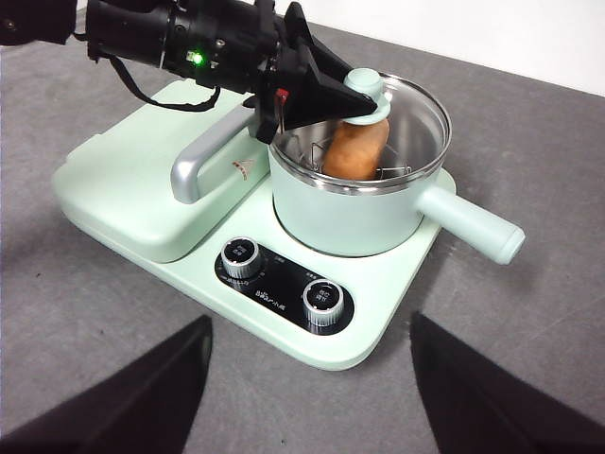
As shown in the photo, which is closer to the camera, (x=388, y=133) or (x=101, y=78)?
(x=388, y=133)

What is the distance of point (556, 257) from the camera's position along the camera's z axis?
0.447 m

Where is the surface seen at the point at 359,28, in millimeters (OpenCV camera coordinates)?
(90, -356, 773)

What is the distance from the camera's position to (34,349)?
39.4cm

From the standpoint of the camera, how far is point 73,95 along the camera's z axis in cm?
66.6

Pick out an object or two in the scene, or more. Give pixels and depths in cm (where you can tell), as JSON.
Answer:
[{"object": "wire rack", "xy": [318, 151]}, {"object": "potato", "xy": [357, 148], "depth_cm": 36.2}]

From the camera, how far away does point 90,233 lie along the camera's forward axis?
0.428 meters

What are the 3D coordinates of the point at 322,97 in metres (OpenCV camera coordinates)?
(0.010, -0.095, 0.317)

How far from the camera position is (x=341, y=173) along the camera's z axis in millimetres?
368

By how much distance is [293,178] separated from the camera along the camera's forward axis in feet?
1.109

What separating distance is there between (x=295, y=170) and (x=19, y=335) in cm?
30.9

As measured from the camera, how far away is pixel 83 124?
615mm

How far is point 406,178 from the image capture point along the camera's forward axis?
32.5 centimetres

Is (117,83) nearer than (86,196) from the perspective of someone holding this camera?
No

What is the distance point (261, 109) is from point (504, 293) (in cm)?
29.4

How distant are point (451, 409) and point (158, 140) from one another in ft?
1.379

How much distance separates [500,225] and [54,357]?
0.400 meters

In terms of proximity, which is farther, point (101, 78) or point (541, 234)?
point (101, 78)
